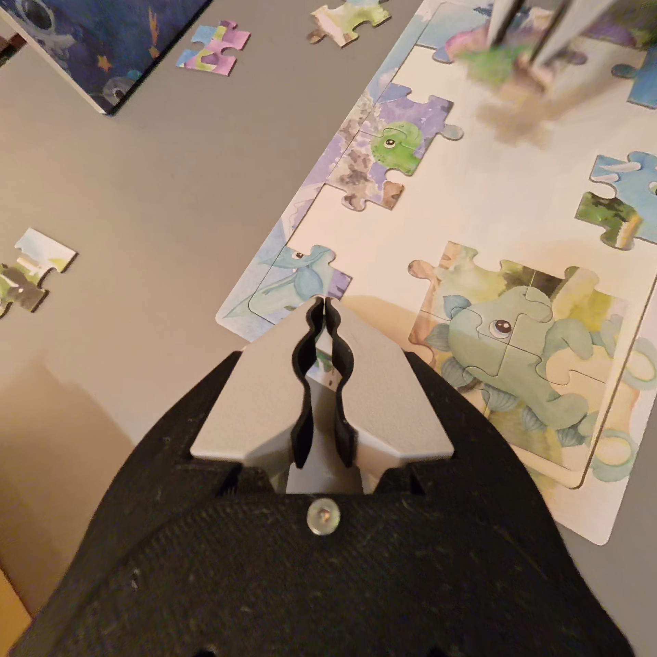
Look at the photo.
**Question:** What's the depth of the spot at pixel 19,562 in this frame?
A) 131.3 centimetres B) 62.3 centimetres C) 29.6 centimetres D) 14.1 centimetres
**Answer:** D) 14.1 centimetres

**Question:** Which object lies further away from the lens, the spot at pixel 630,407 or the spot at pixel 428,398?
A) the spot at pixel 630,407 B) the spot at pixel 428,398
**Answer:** A) the spot at pixel 630,407

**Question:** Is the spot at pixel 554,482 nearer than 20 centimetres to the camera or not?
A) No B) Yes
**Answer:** B) Yes

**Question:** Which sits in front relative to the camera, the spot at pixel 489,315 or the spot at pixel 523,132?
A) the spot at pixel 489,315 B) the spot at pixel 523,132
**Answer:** A) the spot at pixel 489,315

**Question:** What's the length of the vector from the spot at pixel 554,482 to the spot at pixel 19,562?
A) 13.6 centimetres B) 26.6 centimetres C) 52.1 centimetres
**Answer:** B) 26.6 centimetres

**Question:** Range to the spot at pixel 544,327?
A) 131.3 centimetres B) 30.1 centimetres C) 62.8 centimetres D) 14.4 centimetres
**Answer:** D) 14.4 centimetres

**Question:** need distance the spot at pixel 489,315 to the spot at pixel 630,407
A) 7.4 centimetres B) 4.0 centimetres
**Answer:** A) 7.4 centimetres

